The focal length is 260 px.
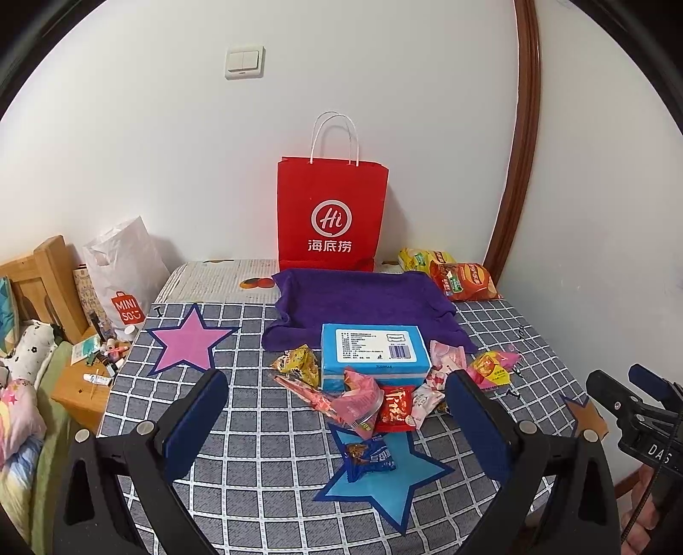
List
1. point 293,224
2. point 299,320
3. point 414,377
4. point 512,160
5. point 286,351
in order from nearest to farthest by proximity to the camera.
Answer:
point 414,377
point 286,351
point 299,320
point 293,224
point 512,160

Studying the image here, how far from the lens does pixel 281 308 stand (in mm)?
461

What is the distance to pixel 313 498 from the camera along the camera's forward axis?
0.230 meters

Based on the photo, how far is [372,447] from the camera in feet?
0.921

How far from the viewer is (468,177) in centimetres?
64.3

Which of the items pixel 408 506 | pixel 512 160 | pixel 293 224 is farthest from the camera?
pixel 512 160

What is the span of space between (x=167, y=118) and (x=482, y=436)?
75.1 centimetres

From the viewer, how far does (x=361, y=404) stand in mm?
300

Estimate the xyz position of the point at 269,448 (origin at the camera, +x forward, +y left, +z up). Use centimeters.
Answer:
(27.8, 8.3, -18.7)

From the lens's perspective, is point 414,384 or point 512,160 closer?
point 414,384

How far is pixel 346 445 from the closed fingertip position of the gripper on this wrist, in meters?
0.218

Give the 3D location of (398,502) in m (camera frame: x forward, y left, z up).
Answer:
(0.230, -0.071, -0.239)

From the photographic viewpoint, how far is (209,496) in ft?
0.680

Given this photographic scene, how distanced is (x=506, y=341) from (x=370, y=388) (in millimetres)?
370

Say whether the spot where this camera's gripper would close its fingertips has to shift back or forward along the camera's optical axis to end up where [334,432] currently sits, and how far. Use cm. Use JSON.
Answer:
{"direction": "forward", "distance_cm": 18.1}

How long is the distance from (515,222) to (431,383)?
0.656m

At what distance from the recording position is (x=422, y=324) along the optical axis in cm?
51.1

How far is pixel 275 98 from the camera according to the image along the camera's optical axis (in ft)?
1.510

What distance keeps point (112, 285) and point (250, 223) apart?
15.88 inches

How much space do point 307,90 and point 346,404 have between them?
2.057ft

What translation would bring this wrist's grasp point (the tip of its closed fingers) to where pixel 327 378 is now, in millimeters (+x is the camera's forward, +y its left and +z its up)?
(222, 13, -79)

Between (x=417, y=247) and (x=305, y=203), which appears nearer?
(x=305, y=203)

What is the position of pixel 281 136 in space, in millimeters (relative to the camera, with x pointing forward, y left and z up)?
(520, 130, 372)

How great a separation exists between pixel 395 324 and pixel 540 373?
0.337 metres

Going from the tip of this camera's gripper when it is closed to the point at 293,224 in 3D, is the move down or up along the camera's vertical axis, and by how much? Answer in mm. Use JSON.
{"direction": "up", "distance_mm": 187}

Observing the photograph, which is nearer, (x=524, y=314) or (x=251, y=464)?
(x=251, y=464)

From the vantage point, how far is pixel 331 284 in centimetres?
58.6
